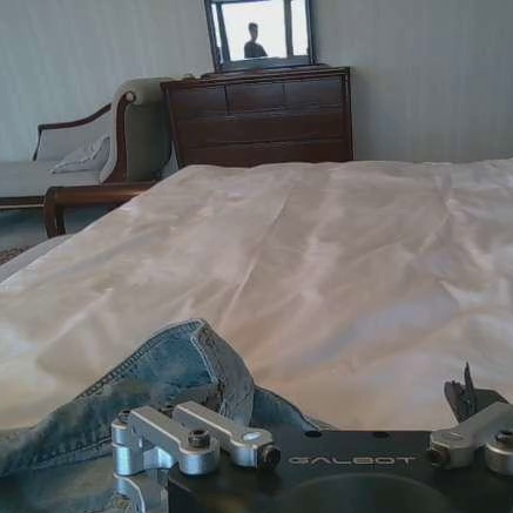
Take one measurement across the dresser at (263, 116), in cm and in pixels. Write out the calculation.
True span ~ 114.0 cm
Opposite edges: (170, 121), (350, 112)
Apparent span = sqrt((350 - 170)**2 + (121 - 112)**2) = 180 px
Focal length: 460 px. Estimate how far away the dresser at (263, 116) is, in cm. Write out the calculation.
Depth = focal length * true span / apparent span = 460 * 114.0 / 180 = 291.3 cm
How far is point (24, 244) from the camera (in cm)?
288.5
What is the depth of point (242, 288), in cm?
68.1
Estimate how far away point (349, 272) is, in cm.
70.0
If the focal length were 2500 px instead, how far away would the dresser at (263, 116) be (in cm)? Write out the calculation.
Depth = focal length * true span / apparent span = 2500 * 114.0 / 180 = 1583.3 cm
